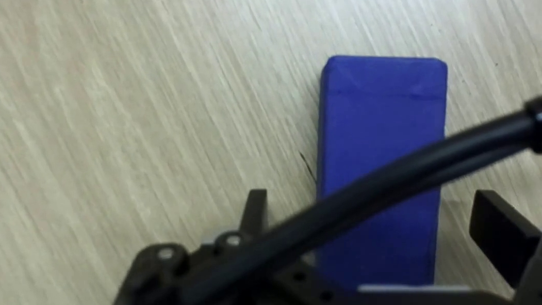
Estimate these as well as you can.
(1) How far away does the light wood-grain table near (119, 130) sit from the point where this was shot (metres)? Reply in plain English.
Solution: The depth of the light wood-grain table near (119, 130) is 0.188 m.
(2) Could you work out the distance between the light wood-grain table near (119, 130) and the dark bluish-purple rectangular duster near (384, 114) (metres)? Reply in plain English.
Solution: The real-world distance between the light wood-grain table near (119, 130) and the dark bluish-purple rectangular duster near (384, 114) is approximately 0.124 m.
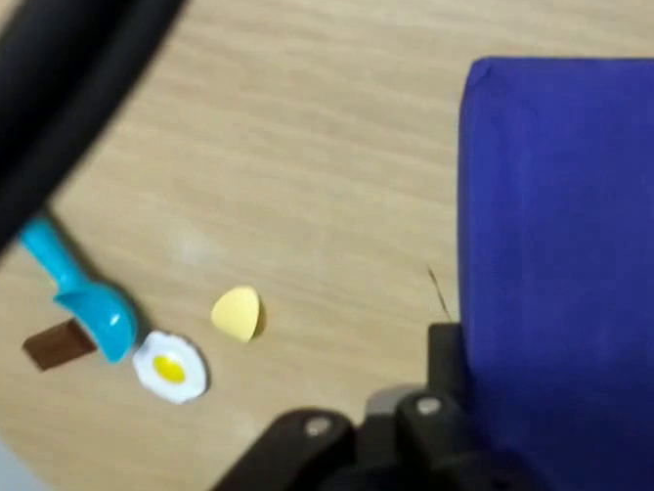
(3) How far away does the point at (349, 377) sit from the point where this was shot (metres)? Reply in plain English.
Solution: The depth of the point at (349, 377) is 0.557 m.
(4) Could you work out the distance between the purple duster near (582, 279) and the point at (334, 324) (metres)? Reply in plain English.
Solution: The real-world distance between the purple duster near (582, 279) and the point at (334, 324) is approximately 0.409 m.
